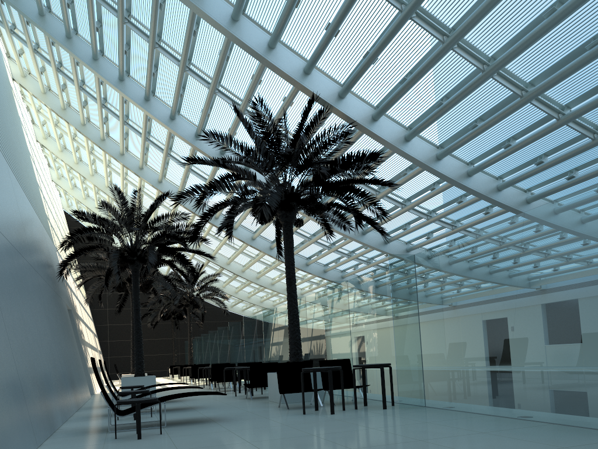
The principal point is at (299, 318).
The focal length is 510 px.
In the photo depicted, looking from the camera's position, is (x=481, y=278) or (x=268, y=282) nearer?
(x=481, y=278)

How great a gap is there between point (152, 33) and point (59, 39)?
4693 millimetres

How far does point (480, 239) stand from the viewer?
23.9 feet

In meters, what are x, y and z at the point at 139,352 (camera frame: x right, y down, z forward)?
(-4.98, 1.03, 15.94)

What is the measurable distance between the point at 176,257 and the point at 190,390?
188 inches

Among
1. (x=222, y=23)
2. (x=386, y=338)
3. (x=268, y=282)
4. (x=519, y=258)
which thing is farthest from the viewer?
(x=268, y=282)

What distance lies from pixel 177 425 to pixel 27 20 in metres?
14.9

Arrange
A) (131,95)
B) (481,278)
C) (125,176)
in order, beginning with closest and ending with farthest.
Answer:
1. (481,278)
2. (131,95)
3. (125,176)

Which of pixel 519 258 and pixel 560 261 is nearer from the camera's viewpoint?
pixel 560 261

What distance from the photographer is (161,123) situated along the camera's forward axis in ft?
54.9

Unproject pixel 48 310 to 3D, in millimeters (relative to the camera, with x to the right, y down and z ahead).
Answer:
(-5713, -196, 11598)

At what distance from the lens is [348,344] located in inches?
452

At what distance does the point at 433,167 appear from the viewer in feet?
41.4

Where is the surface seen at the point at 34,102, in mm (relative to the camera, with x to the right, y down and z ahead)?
(-12011, -9846, 23091)

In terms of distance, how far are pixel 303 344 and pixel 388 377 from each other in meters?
4.53

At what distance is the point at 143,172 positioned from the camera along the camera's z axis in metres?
22.3

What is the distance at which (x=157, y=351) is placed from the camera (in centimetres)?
3991

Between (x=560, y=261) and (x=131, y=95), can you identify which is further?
(x=131, y=95)

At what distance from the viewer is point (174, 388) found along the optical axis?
421 inches

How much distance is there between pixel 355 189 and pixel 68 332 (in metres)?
9.35

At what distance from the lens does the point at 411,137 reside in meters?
12.3

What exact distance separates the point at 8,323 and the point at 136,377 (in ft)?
28.9

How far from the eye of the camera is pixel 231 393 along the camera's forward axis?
15.4 metres
